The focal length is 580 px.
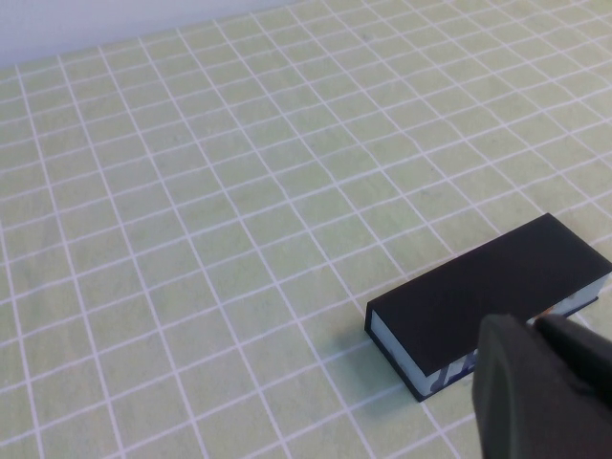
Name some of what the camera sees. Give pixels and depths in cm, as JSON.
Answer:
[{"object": "case", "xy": [488, 301], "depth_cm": 40.5}]

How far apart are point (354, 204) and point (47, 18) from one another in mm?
429

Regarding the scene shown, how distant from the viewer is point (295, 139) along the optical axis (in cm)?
58.8

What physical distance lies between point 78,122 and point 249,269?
0.28 m

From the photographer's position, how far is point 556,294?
0.41 m

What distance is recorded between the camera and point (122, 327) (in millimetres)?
444

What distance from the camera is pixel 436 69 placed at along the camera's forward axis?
2.177 ft

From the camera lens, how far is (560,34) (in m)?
0.70

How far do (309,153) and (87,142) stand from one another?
0.745 ft

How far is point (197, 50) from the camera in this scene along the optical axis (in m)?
0.70

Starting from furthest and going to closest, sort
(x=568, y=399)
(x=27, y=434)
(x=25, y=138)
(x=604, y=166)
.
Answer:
1. (x=25, y=138)
2. (x=604, y=166)
3. (x=27, y=434)
4. (x=568, y=399)

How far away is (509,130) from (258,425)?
38.9cm

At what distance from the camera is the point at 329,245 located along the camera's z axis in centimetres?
49.2

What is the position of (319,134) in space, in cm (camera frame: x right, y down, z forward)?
(1.7, -10.8, 59.1)

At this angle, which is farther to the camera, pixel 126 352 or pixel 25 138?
pixel 25 138

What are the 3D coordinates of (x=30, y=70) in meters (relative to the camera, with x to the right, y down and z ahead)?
(-0.320, -0.199, 0.683)

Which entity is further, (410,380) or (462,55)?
(462,55)

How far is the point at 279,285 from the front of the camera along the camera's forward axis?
0.47m
